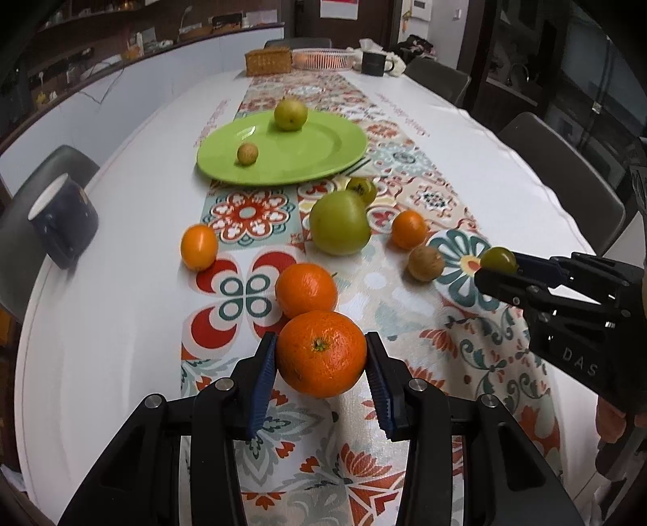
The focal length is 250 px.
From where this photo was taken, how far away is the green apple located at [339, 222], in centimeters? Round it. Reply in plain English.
The green apple located at [339, 222] is at a depth of 17cm.
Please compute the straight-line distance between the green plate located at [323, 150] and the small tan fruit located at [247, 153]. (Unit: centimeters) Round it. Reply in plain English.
The small tan fruit located at [247, 153] lies at a distance from the green plate located at [323, 150] of about 10cm.
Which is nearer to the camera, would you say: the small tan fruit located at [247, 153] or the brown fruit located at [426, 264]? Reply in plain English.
Comparing the small tan fruit located at [247, 153] and the brown fruit located at [426, 264], the smaller distance from the camera belongs to the brown fruit.
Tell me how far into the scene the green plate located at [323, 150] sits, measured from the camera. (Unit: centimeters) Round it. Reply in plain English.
The camera sees the green plate located at [323, 150] at a depth of 29cm.
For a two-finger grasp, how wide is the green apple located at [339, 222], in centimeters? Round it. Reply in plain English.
The physical width of the green apple located at [339, 222] comes out to 4cm.
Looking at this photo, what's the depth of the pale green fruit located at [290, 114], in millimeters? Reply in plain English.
The range from the camera to the pale green fruit located at [290, 114] is 293mm.
